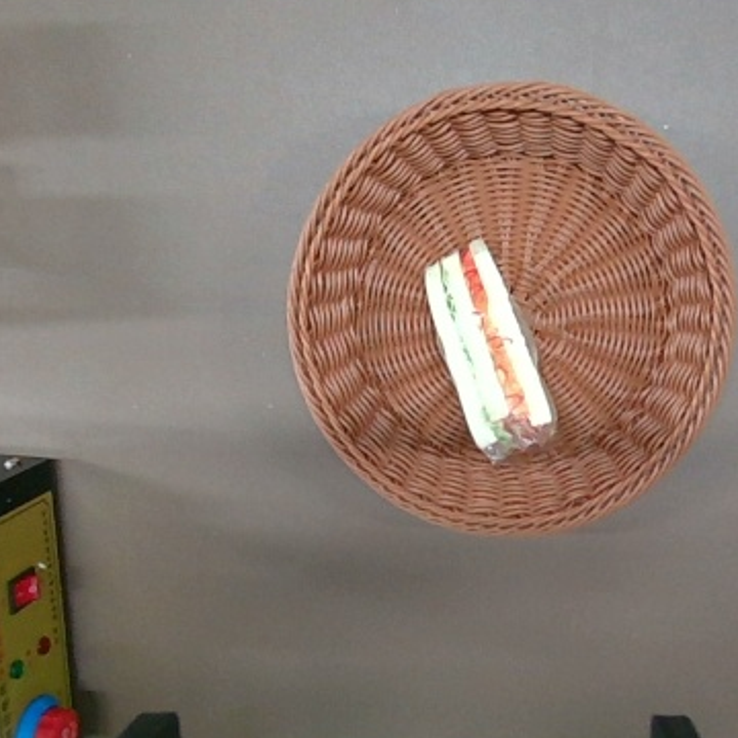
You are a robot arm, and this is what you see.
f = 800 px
Before I do anything, I need to know how wide the basket at (601, 226) is. (in centimeters) Format: JSON
Answer: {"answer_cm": 29.1}
How much distance separates the camera from the basket at (601, 226) in centimeters? Format: JSON
Answer: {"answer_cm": 54.2}
